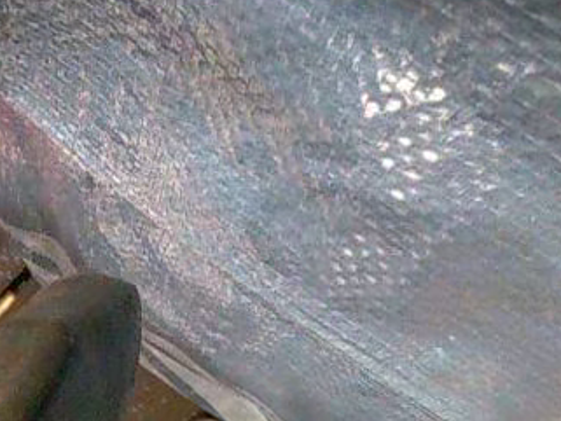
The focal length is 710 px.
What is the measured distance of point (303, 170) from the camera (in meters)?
0.11

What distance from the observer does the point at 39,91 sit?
14.3 centimetres

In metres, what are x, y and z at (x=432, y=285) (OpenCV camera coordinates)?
(0.024, 0.012, 0.114)

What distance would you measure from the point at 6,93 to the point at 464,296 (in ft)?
0.36

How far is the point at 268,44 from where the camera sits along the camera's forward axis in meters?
0.09

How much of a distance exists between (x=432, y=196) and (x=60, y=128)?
0.09m

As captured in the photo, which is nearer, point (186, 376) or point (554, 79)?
point (554, 79)

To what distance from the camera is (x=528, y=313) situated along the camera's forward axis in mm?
108

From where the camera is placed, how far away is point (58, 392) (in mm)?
66

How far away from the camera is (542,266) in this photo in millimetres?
99

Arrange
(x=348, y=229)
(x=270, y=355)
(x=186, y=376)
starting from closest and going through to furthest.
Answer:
1. (x=348, y=229)
2. (x=270, y=355)
3. (x=186, y=376)

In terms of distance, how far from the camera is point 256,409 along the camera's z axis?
0.849ft

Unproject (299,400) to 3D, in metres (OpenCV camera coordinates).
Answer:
(0.006, 0.060, 0.219)

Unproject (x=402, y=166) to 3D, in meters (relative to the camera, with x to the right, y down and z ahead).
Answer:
(0.016, -0.006, 0.095)

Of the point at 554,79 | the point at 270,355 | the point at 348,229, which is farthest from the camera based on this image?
the point at 270,355

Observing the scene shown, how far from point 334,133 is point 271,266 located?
0.05m

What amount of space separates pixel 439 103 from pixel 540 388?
0.204 feet

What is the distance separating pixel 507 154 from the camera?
0.09 m

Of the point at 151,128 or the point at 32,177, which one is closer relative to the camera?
the point at 151,128

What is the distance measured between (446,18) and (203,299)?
0.438ft

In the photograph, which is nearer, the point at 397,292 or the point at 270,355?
the point at 397,292

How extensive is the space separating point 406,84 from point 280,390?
15.5cm

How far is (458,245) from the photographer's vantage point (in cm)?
10.2
